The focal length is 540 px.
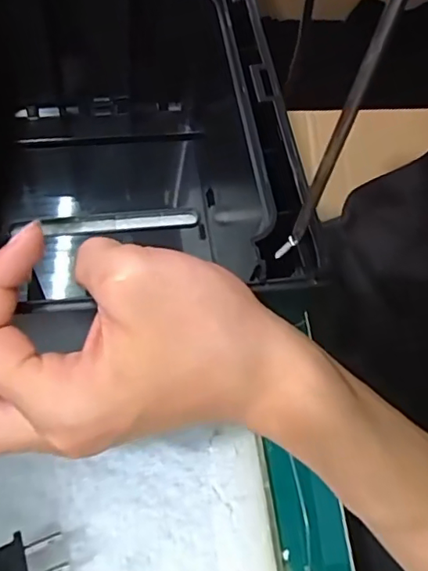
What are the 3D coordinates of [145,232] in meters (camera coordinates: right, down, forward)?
(-0.046, -0.037, 0.357)

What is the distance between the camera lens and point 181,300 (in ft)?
0.61

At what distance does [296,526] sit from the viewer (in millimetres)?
325

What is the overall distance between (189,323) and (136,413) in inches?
1.26

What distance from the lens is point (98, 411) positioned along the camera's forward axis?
0.18 metres

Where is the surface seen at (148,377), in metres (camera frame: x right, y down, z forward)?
(-0.022, 0.027, 0.184)

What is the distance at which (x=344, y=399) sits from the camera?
20.6cm

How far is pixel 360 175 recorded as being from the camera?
74.4cm

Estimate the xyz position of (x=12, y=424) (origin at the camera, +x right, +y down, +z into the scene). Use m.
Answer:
(-0.069, 0.044, 0.193)

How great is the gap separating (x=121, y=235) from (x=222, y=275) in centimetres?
17.1

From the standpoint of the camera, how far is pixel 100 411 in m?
0.18

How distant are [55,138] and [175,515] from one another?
24.2 cm

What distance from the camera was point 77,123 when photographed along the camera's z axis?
14.77 inches

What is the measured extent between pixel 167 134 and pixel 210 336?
0.23 metres

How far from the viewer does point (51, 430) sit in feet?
0.59

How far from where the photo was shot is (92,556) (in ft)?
0.98
